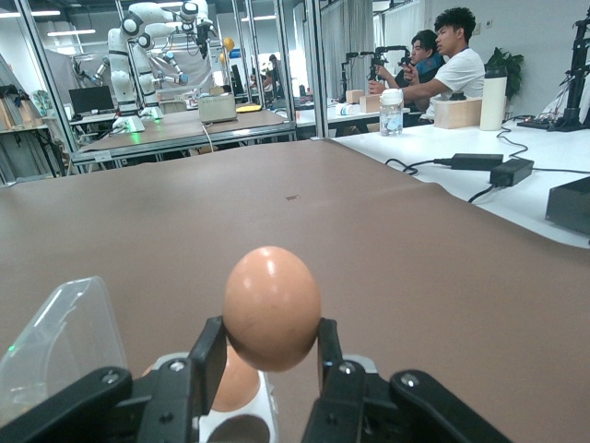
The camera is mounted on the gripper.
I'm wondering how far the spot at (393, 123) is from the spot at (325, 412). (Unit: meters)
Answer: 1.438
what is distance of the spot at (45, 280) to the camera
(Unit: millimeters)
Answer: 544
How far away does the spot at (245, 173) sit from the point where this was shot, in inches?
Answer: 41.6
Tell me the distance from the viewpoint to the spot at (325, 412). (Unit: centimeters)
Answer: 9.6
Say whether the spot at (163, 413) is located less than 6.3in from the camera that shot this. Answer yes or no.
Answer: Yes.
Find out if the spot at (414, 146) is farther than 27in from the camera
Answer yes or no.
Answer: Yes.
